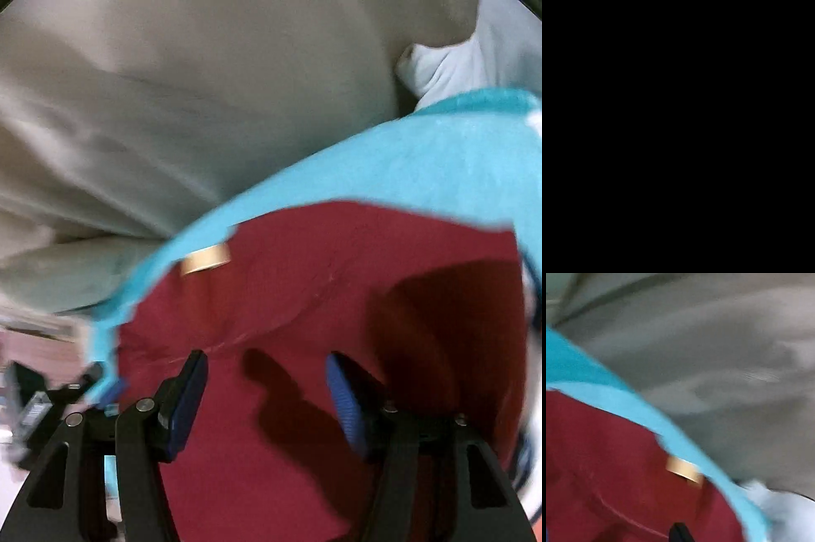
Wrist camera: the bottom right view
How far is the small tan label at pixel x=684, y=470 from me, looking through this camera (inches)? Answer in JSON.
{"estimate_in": 10.1}
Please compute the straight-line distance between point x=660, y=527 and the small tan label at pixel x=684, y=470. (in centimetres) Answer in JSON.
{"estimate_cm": 8.0}
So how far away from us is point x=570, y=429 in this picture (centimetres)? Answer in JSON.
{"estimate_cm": 16.5}
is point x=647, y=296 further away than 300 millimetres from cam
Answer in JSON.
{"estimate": false}
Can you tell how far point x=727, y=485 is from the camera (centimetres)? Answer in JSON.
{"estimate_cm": 36.7}
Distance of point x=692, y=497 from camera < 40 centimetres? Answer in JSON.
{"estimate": true}
